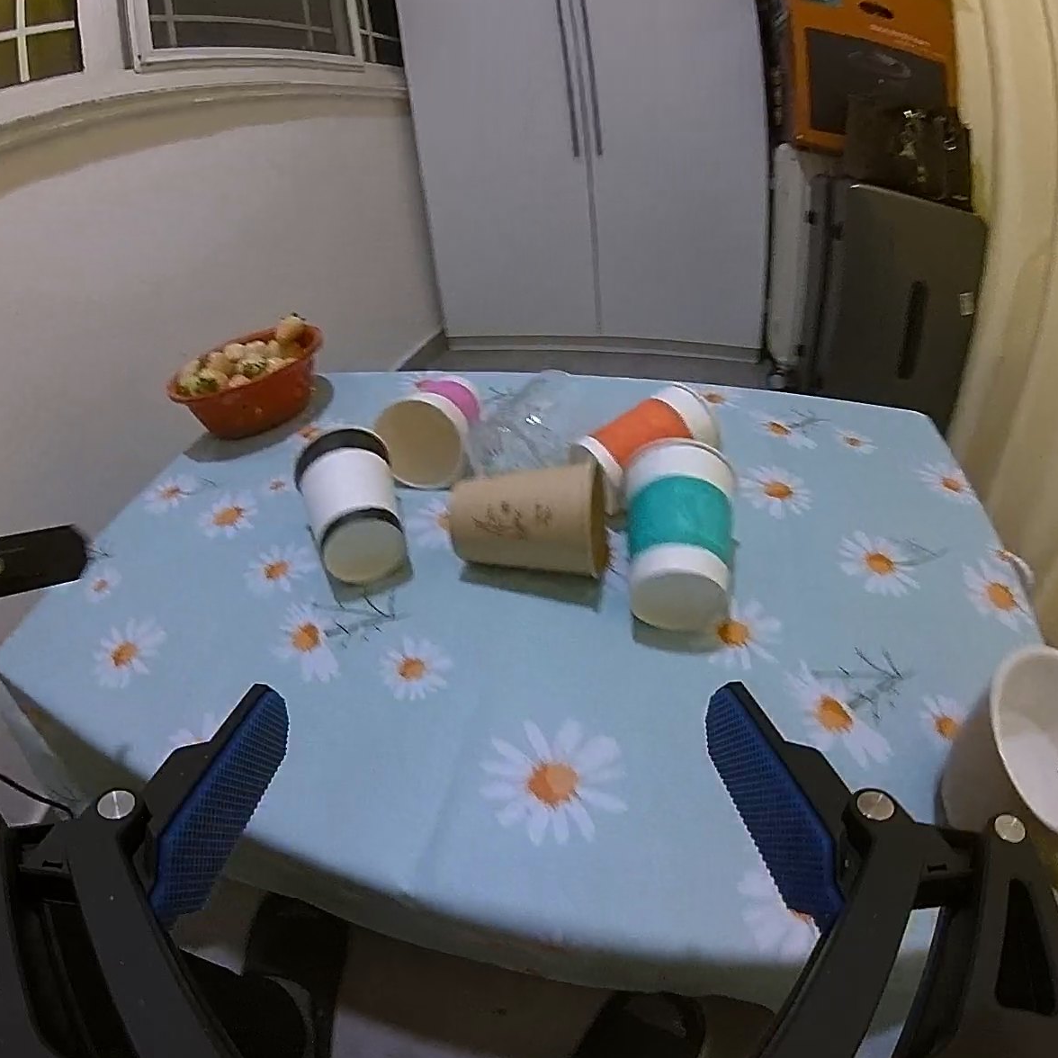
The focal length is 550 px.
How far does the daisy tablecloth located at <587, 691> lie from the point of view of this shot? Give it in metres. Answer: About 0.278 metres
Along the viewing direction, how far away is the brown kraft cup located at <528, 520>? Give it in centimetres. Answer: About 31.1 centimetres
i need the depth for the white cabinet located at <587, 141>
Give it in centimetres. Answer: About 122.8 centimetres
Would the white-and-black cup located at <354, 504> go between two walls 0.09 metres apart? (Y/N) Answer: Y
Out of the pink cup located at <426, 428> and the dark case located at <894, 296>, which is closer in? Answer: The pink cup
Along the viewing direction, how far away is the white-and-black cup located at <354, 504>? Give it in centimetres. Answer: About 33.4 centimetres
